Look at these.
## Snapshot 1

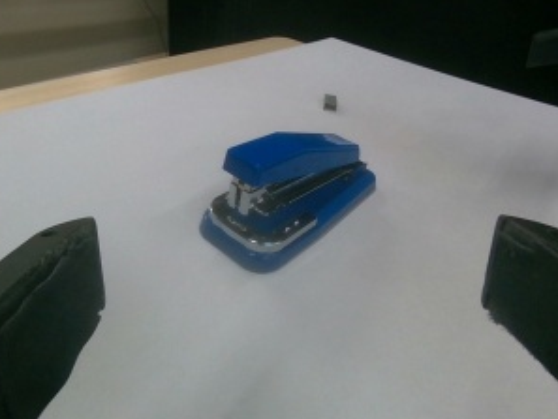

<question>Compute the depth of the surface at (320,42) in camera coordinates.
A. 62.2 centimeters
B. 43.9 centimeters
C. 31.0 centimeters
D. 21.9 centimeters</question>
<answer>A</answer>
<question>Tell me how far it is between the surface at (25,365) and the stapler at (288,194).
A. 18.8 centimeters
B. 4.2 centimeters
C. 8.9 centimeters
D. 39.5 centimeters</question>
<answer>A</answer>
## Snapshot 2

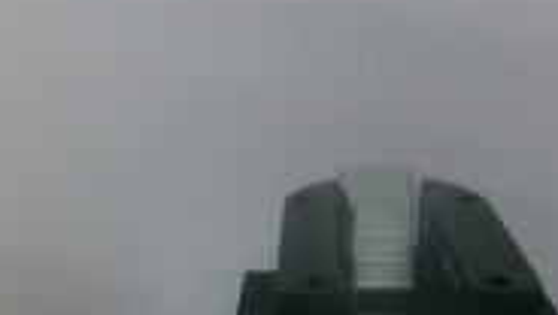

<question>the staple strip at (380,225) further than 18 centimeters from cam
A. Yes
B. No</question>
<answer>B</answer>
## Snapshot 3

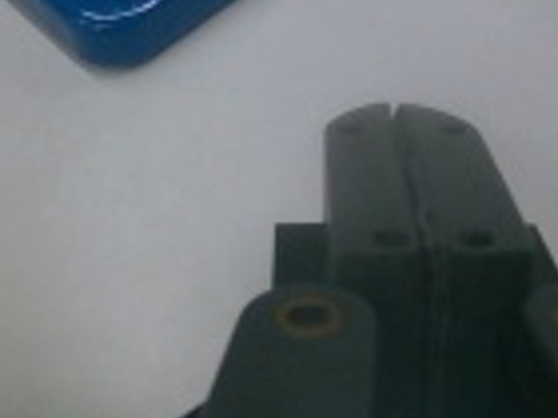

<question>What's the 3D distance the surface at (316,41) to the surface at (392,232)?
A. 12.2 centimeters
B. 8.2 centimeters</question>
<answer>B</answer>
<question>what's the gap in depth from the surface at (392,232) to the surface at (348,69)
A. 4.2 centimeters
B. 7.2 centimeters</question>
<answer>B</answer>
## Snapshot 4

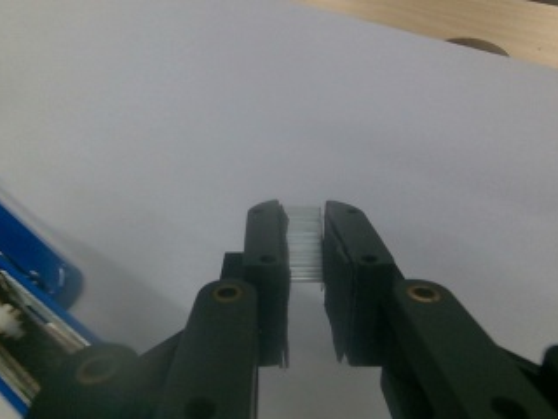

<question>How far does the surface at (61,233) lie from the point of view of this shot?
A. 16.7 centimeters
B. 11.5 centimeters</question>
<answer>A</answer>
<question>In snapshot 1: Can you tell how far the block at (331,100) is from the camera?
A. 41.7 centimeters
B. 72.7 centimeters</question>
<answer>A</answer>
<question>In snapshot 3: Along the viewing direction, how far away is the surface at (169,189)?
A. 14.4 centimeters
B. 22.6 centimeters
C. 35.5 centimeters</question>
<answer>A</answer>
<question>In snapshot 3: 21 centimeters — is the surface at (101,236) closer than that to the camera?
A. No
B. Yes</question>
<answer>B</answer>
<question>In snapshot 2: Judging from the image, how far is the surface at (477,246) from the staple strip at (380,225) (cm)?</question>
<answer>1.8 centimeters.</answer>
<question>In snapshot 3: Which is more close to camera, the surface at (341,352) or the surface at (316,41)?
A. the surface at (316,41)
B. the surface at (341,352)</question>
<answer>B</answer>
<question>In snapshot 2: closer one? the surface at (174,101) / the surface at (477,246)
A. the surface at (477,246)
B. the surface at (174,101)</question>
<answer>A</answer>
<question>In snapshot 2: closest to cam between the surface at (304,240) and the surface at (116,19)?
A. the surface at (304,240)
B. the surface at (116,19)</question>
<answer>A</answer>
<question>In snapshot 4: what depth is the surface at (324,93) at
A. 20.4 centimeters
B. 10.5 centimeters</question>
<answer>A</answer>
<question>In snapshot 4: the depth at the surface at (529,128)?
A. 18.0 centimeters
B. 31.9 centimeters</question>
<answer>A</answer>
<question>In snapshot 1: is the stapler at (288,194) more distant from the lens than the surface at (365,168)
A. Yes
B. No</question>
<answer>B</answer>
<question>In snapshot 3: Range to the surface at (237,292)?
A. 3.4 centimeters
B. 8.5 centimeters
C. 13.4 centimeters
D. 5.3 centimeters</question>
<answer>C</answer>
